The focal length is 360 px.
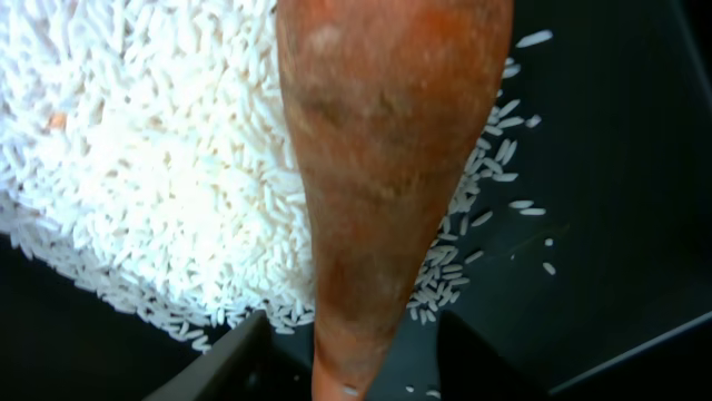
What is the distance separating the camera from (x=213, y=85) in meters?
0.082

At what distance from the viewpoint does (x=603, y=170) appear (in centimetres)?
9.8

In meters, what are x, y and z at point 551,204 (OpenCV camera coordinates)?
(0.056, 0.001, 0.103)

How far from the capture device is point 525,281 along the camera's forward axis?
0.116 meters

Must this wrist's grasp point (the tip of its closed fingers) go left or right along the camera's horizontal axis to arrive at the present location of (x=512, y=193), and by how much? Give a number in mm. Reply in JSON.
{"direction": "right", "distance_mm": 44}

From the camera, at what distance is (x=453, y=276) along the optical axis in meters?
0.114

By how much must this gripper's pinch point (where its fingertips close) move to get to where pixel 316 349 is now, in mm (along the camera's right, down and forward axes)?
(-11, 8, 7)

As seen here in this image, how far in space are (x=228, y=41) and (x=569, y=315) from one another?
0.135 meters

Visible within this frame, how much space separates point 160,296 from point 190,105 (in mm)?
63

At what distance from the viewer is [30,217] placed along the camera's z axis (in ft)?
0.316

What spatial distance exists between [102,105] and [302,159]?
56mm

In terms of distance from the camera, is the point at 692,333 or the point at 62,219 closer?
the point at 62,219

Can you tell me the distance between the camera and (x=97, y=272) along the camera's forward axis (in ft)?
0.348

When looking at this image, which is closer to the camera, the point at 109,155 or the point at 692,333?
the point at 109,155

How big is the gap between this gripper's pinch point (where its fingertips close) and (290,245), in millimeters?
29

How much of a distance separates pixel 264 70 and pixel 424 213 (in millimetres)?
49

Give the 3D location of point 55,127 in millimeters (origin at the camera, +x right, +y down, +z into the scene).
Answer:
(-72, -18, 85)

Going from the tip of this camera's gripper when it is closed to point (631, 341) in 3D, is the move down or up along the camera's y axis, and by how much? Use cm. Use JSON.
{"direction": "down", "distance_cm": 1.8}

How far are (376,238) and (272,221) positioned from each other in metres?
0.044

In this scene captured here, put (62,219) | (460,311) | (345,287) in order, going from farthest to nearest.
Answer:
1. (460,311)
2. (62,219)
3. (345,287)

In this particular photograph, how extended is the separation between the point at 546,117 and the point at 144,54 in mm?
96

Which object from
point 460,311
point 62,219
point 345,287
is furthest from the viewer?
point 460,311

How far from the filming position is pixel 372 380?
0.337 feet

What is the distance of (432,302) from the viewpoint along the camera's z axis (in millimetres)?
118

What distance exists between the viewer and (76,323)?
11.0 centimetres

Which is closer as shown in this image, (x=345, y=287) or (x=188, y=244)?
(x=345, y=287)

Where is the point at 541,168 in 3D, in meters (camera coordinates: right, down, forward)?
(0.050, -0.009, 0.097)
